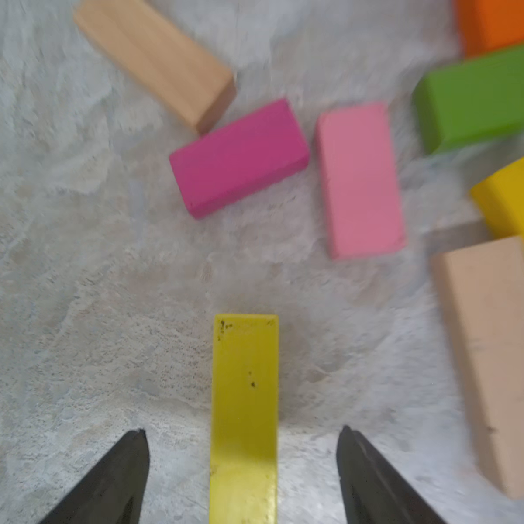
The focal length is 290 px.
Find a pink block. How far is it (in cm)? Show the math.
Pixel: (253, 151)
Edge pixels: (179, 188), (301, 129)
Size in the image = sqrt((301 - 179)^2 + (188 - 129)^2) = 136 px
True size ≈ 5.8 cm
Depth = focal length * true size / size in the image = 290 * 5.8 / 136 = 12.4 cm
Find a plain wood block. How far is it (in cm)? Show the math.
Pixel: (143, 42)
Edge pixels: (135, 79), (177, 29)
Size in the image = sqrt((177 - 135)^2 + (79 - 29)^2) = 65 px
True size ≈ 3.0 cm
Depth = focal length * true size / size in the image = 290 * 3.0 / 65 = 13.4 cm
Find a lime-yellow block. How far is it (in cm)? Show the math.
Pixel: (244, 379)
Edge pixels: (212, 418), (277, 419)
Size in the image = sqrt((277 - 212)^2 + (419 - 418)^2) = 65 px
True size ≈ 2.7 cm
Depth = focal length * true size / size in the image = 290 * 2.7 / 65 = 12.0 cm
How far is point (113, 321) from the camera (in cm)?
14.4
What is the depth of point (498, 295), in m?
0.113
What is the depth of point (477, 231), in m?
0.125
